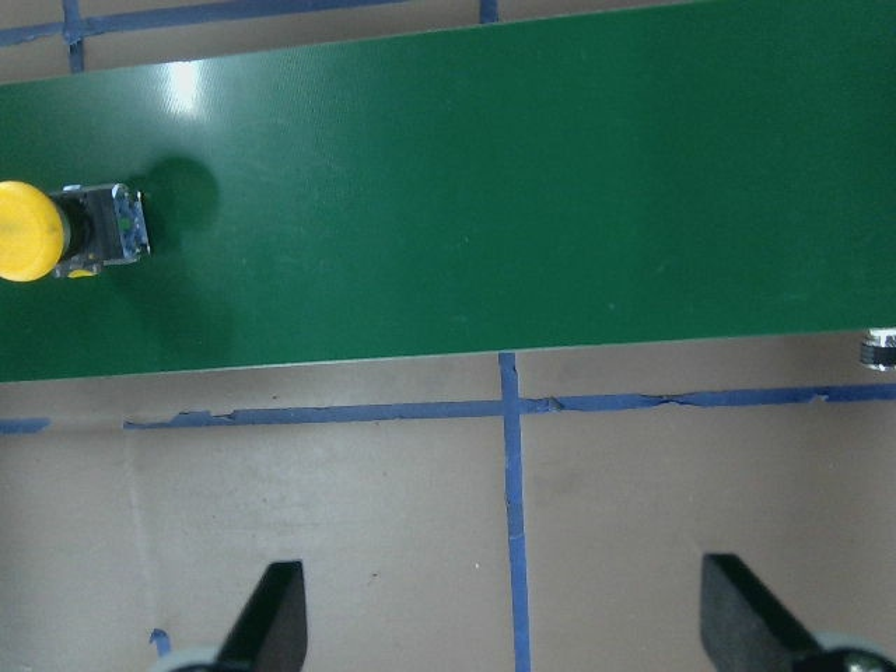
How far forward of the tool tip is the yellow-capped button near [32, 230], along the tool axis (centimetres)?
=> Ignoring sideways offset, the yellow-capped button near [32, 230] is ahead of the fingertips along the tool axis by 11.5 cm.
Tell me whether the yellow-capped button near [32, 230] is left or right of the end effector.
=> From the hand's current position, the yellow-capped button near [32, 230] is to the left.
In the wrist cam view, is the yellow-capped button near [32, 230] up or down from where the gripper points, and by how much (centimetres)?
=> Looking through the wrist camera, the vertical separation between the gripper's forward line and the yellow-capped button near [32, 230] is 8.9 cm up.
